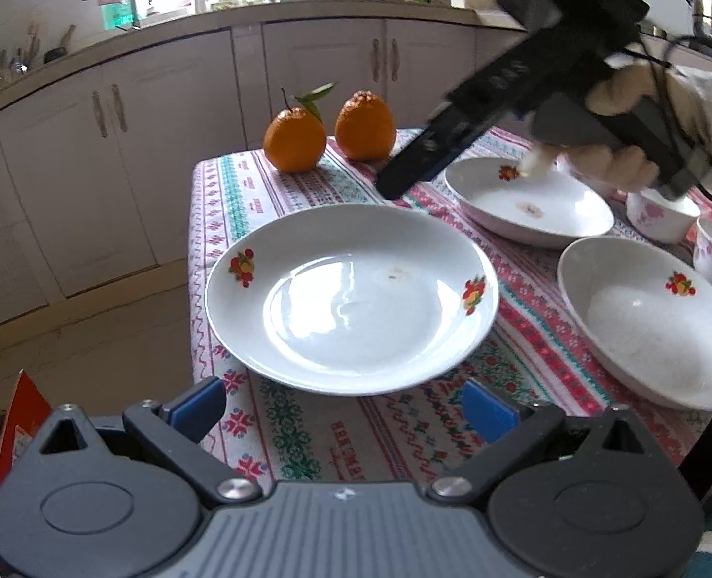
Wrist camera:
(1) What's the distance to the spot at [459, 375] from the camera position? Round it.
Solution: ~20 centimetres
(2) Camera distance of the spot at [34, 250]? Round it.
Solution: ~83 centimetres
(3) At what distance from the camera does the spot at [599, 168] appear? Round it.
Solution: ~17 centimetres
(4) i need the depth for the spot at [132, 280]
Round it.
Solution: ~106 centimetres
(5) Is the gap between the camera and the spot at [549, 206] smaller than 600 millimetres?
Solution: yes
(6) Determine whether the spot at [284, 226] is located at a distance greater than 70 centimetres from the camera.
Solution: no
